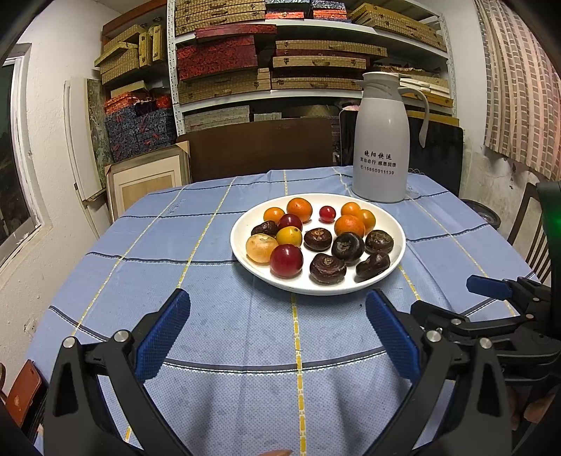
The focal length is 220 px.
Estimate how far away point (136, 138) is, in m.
1.11
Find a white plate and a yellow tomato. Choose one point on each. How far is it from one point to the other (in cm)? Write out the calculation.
White plate: at (241, 223), depth ≈ 33.9 cm
Yellow tomato: at (288, 236), depth ≈ 28.7 cm
Gap in the image plane ≈ 7.4 cm
Depth gap = 33.9 - 28.7 = 5.2 cm
Straight-line distance = sqrt(gap in the image plane^2 + depth gap^2) = sqrt(7.4^2 + 5.2^2) = 9.0 cm
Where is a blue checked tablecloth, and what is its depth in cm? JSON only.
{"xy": [211, 315], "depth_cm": 22.9}
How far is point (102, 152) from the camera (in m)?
1.05
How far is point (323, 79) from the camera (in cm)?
97.2
